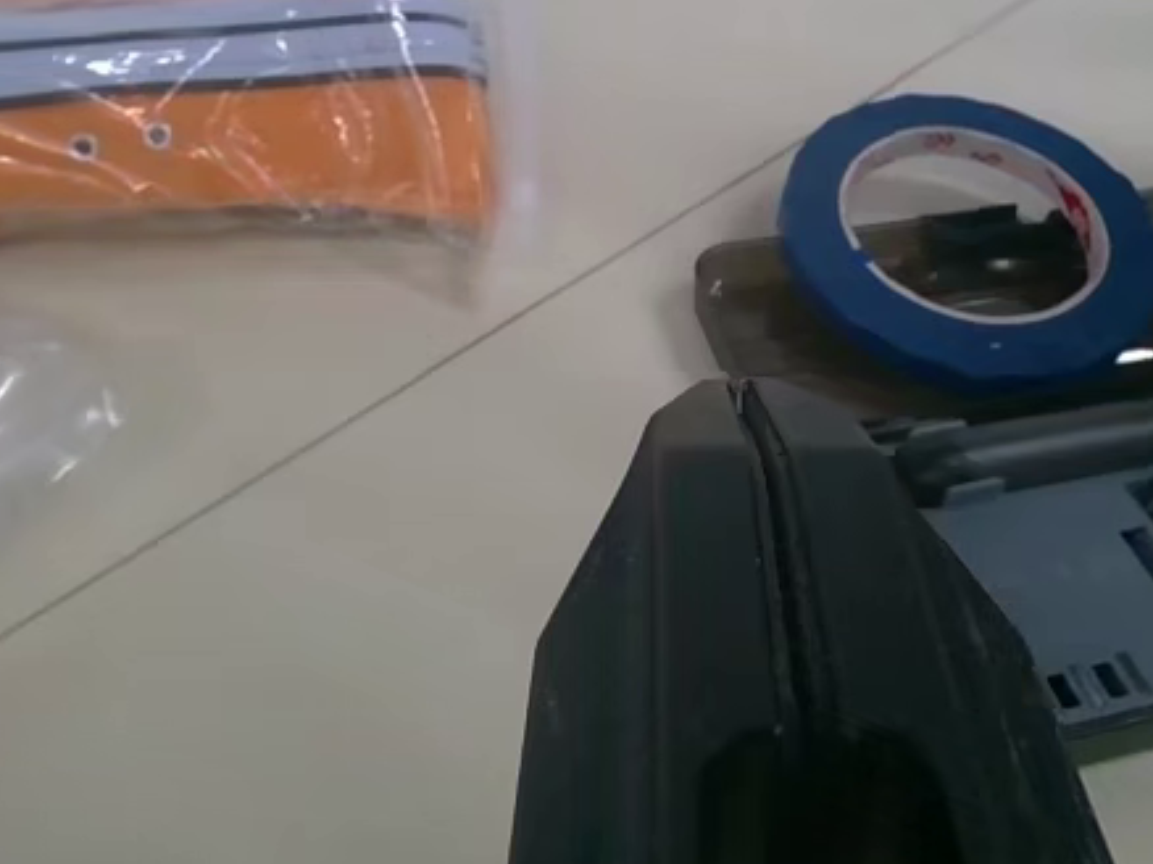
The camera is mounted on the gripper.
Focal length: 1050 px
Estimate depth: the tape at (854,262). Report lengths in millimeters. 291 millimeters.
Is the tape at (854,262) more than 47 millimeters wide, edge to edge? Yes.
